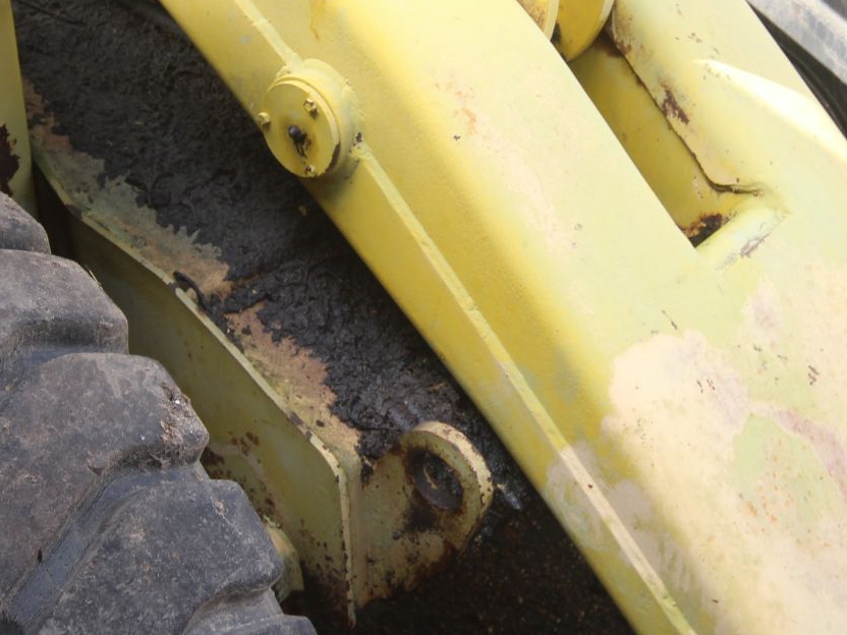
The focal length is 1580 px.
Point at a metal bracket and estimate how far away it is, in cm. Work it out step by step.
Pixel: (266, 414)
Edge pixels: (32, 94), (430, 575)
Size in pixels = sqrt((430 - 32)^2 + (575 - 94)^2) = 624 px
Physical size: about 75.0 cm
Distance = focal length * physical size / size in pixels = 1580 * 75.0 / 624 = 189.9 cm
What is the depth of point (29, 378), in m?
1.536
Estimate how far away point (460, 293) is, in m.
1.845
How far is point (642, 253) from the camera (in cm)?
189.6
